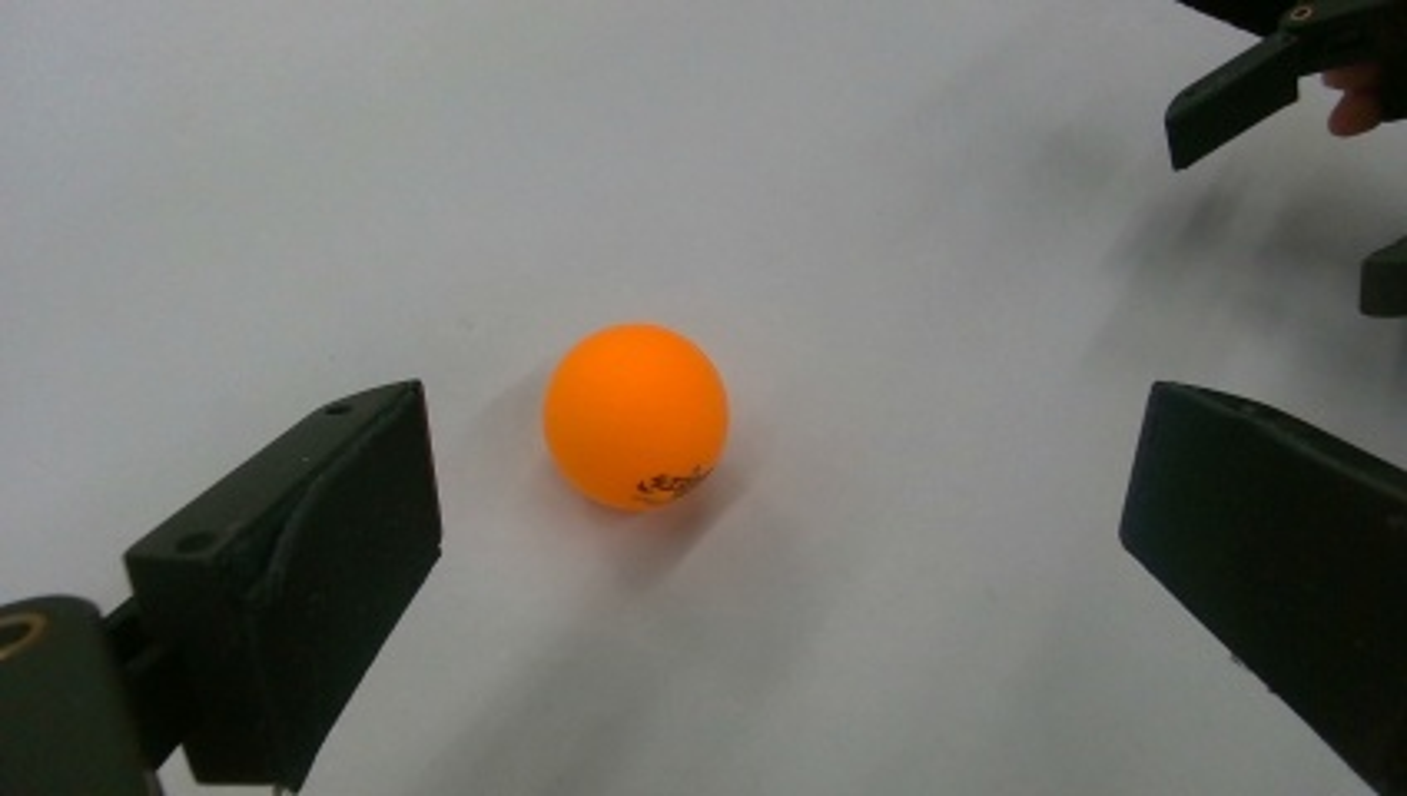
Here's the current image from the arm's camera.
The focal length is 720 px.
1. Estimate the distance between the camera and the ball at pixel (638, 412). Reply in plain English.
From the lens, the ball at pixel (638, 412) is about 0.143 m away.
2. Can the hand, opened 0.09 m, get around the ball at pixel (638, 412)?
yes
